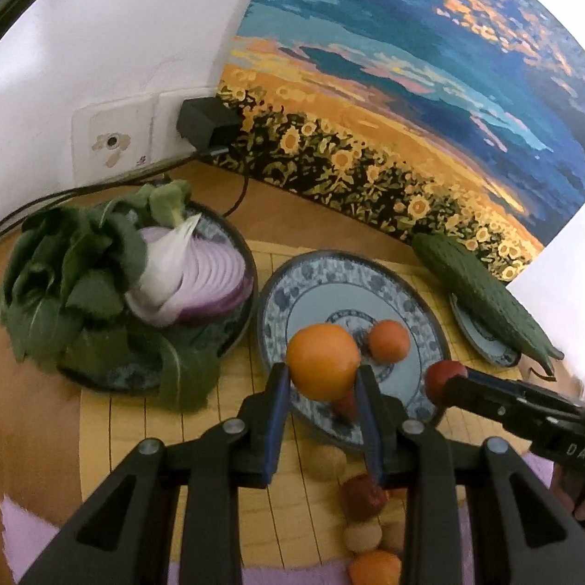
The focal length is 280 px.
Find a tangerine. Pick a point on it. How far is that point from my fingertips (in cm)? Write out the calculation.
Where the fingertips would meet: at (318, 373), depth ≈ 13.1 cm
Tangerine: at (322, 358), depth ≈ 11.2 cm
Ahead = object depth - fingertip depth = 11.2 - 13.1 = -1.9 cm
Right of the fingertips ≈ 0.1 cm
Down from the fingertips ≈ -1.1 cm
Distance = √(ahead² + right² + down²) = √((-1.9)² + 0.1² + (-1.1)²) = 2.2 cm
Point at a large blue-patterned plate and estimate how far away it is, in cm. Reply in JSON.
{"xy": [350, 291], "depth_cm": 25.3}
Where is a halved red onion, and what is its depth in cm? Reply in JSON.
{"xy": [216, 283], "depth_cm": 14.8}
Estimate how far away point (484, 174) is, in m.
0.272
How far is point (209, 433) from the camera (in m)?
0.073
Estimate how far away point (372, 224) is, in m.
0.350
